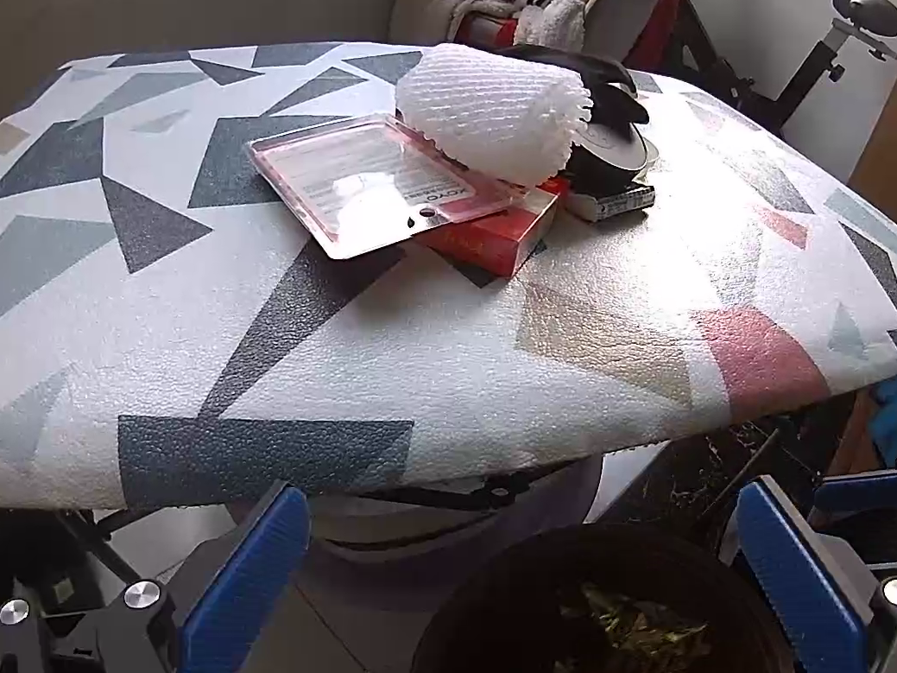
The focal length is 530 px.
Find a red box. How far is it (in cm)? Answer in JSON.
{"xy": [497, 236], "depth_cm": 25.8}
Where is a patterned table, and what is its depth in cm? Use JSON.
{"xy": [350, 361], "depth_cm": 21.0}
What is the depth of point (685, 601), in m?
0.355
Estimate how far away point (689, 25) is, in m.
1.345
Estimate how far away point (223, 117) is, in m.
0.363
